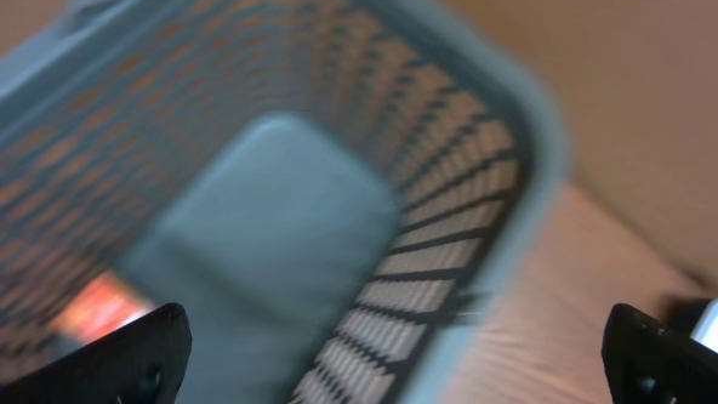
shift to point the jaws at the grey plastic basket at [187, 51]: left: 155 mm and up: 33 mm
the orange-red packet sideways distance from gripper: left: 268 mm
